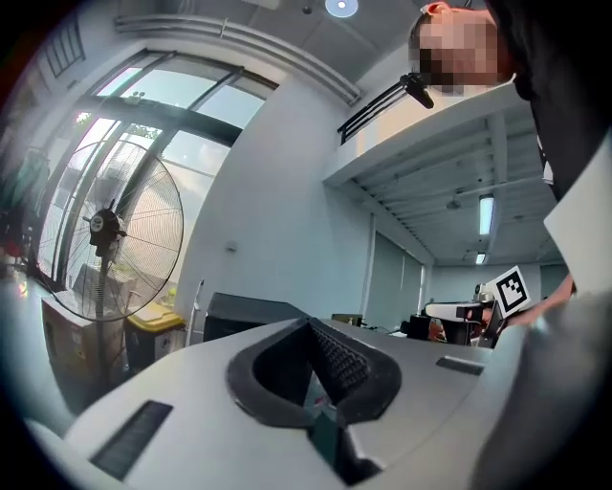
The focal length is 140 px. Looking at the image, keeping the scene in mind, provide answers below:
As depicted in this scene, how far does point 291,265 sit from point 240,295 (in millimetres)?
602

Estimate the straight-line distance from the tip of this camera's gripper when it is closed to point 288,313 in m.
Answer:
0.88

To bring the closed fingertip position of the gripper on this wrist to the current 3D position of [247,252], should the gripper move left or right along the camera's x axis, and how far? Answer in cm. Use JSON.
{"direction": "left", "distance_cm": 57.6}

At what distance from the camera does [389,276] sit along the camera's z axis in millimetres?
2859

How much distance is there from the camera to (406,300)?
130.08 inches

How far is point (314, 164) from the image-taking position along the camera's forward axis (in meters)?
1.85

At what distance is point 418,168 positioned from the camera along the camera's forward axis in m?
1.48

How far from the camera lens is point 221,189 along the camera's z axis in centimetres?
123.8

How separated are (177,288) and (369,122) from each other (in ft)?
10.25

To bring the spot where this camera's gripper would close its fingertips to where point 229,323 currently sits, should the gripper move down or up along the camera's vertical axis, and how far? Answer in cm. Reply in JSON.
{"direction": "down", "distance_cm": 29.7}

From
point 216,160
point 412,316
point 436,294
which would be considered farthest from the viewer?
point 436,294

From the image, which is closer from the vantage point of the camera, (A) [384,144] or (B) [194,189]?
(A) [384,144]

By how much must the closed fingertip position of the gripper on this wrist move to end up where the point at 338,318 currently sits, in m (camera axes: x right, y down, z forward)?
(0.417, 0.925, 1.671)

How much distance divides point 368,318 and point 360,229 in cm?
165.0

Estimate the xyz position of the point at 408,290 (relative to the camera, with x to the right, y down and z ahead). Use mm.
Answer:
(2826, 1253, 3390)

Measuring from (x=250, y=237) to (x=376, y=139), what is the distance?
5.317ft

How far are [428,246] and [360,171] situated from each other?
3.63m

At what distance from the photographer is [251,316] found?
0.68 meters

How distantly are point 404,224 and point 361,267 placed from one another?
1716 mm

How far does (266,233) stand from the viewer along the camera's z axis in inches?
56.89

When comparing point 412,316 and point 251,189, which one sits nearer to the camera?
point 251,189

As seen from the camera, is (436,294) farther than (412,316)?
Yes

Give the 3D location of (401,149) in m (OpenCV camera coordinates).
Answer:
(0.934, -0.939, 1.115)

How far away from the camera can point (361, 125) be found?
1773 millimetres

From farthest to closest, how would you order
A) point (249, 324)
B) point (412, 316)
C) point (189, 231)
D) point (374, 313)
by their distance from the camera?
point (374, 313), point (412, 316), point (189, 231), point (249, 324)

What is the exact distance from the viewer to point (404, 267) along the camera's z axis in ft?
10.79

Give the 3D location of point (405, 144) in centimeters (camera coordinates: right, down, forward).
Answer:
(94.5, -95.1, 104.3)
